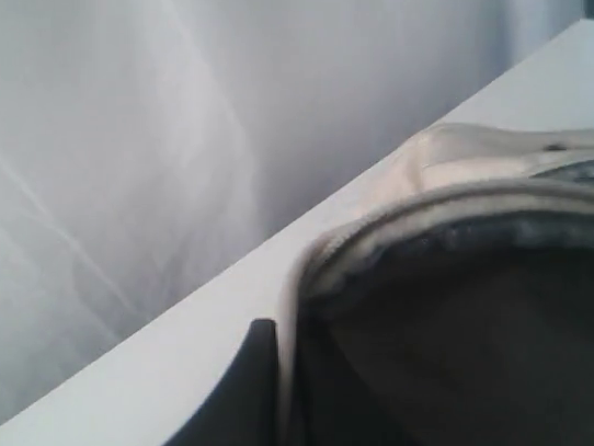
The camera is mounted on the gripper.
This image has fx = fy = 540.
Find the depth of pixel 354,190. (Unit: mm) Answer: 645
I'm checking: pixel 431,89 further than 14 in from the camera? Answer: yes
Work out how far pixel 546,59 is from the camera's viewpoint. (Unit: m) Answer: 0.672
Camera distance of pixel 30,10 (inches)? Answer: 16.1
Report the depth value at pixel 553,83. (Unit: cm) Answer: 62.2
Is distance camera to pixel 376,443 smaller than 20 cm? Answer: yes
